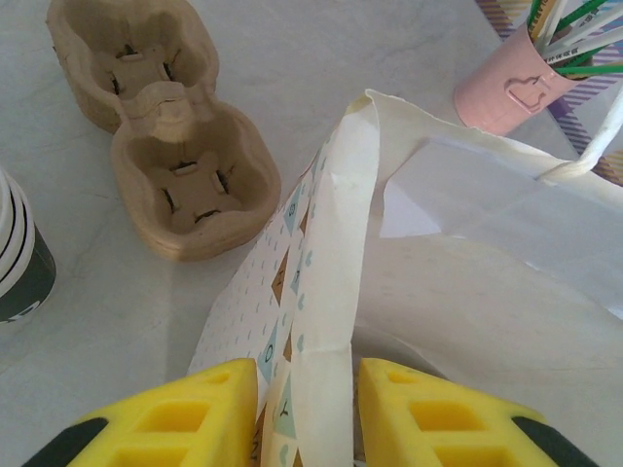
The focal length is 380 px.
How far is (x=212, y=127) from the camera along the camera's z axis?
0.29m

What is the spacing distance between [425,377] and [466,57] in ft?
1.88

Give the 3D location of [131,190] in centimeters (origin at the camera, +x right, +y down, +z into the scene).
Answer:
(-11.1, -2.8, 24.3)

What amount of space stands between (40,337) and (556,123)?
672 mm

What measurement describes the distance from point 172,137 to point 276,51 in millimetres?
210

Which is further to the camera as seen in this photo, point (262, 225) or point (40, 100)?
point (40, 100)

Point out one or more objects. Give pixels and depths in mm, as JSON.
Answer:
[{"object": "brown moulded-pulp cup carrier", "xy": [165, 147], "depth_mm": 280}, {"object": "pink cup", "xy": [502, 87], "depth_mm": 429}, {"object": "white cup", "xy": [17, 258], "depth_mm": 184}]

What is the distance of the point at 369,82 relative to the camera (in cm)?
45.5

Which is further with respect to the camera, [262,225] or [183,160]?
[183,160]

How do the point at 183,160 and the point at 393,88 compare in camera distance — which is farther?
the point at 393,88

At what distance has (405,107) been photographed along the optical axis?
0.09 metres

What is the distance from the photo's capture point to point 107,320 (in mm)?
287

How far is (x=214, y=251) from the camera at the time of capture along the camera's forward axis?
270 mm

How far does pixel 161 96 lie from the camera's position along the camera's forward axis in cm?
26.6

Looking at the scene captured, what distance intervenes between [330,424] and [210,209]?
25.2cm

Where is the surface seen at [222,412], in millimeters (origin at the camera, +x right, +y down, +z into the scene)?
(-14, 30, 65)

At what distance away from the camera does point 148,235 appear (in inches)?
9.57

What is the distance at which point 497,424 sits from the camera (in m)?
0.06
